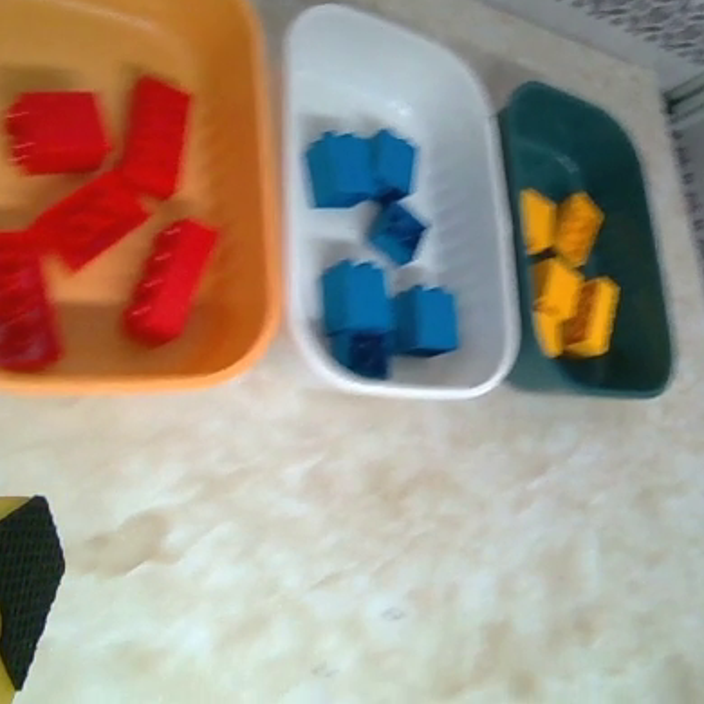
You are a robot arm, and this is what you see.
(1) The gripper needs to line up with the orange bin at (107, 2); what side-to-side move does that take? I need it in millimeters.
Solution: Looks like 172 millimeters left.
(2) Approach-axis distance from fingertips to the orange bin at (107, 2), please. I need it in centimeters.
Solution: About 36.5 centimeters along the axis.
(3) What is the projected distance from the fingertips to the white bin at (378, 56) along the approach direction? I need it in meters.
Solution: Something like 0.438 meters.
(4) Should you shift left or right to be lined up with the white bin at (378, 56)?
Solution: Left.
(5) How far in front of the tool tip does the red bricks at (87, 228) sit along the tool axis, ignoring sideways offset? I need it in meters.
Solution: Around 0.260 meters forward.
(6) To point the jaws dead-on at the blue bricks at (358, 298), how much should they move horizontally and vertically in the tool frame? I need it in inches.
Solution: Move 1.1 inches left and 5.0 inches down.
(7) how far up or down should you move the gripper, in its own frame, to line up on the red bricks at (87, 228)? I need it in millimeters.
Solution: Move the gripper 61 millimeters down.
